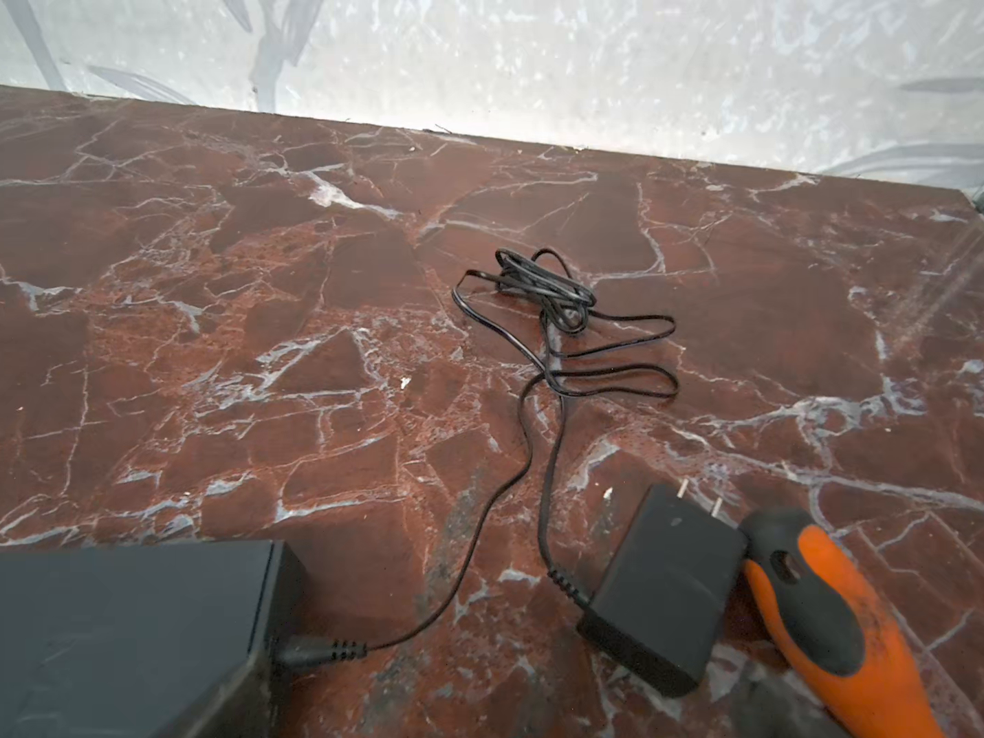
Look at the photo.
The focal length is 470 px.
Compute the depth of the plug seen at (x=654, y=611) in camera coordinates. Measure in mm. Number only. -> 135
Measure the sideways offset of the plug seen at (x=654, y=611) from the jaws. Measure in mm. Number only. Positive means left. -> -48
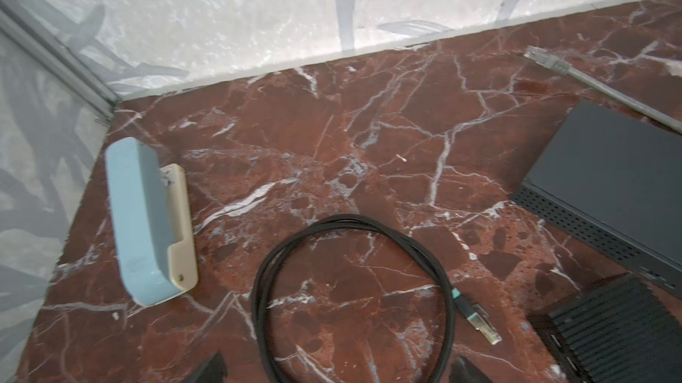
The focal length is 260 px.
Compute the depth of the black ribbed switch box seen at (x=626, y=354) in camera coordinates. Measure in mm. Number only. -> 160
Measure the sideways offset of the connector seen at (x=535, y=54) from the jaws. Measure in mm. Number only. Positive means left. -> -206
